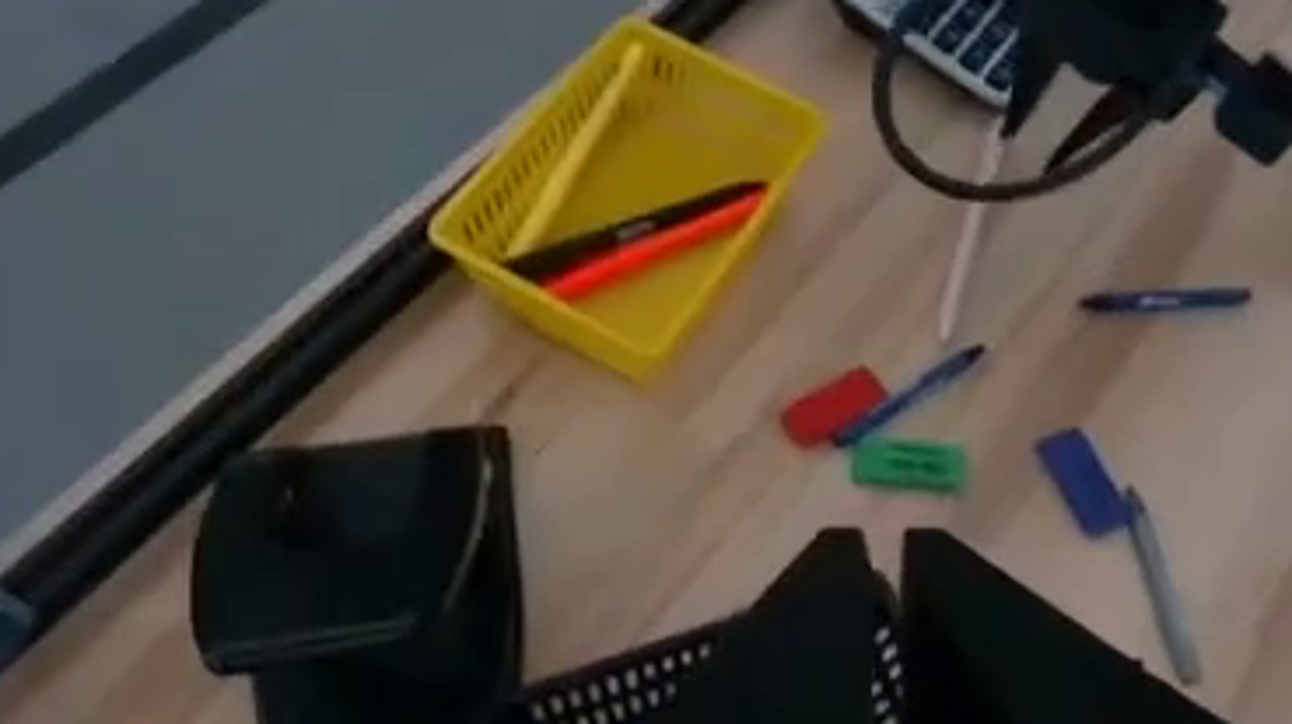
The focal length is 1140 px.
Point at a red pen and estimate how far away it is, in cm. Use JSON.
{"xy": [628, 260], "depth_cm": 51.8}
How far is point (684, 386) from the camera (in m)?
0.507
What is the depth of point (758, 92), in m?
0.520
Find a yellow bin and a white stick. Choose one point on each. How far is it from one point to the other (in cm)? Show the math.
Yellow bin: at (705, 134), depth ~ 55.4 cm
White stick: at (992, 152), depth ~ 58.6 cm
Offset in the image plane ~ 14.6 cm
Depth offset = 58.6 - 55.4 = 3.2 cm
Distance = sqrt(offset in the image plane**2 + depth offset**2) = sqrt(14.6**2 + 3.2**2) = 14.9 cm
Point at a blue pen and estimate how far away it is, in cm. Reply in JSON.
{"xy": [964, 362], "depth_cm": 52.3}
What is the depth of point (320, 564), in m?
0.349
